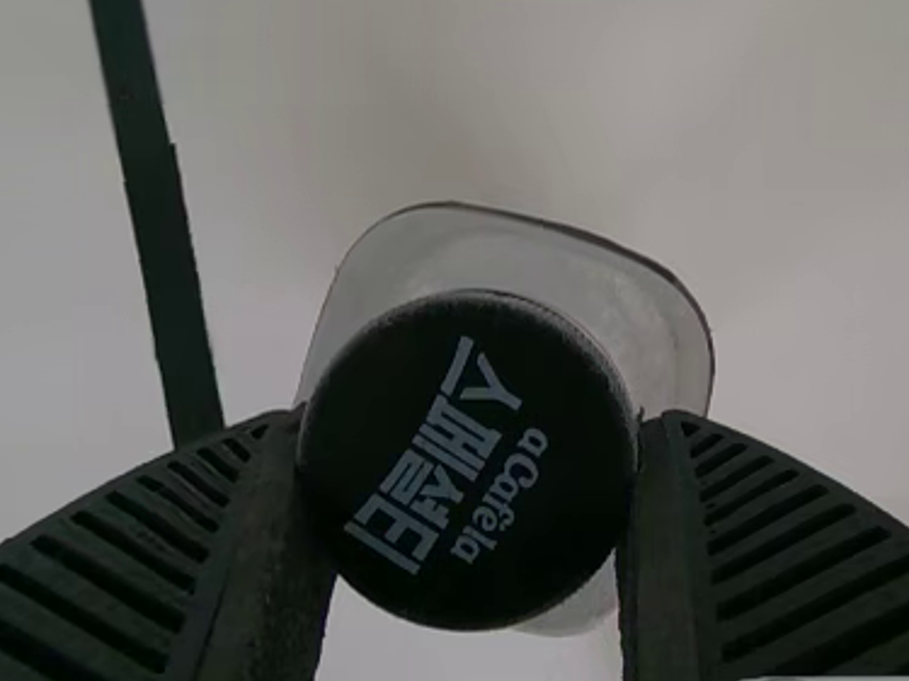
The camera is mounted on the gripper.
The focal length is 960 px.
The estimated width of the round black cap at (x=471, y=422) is 3.8 cm.
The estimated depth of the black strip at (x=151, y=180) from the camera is 32.5 cm.
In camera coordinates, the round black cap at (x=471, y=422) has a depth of 10.6 cm.
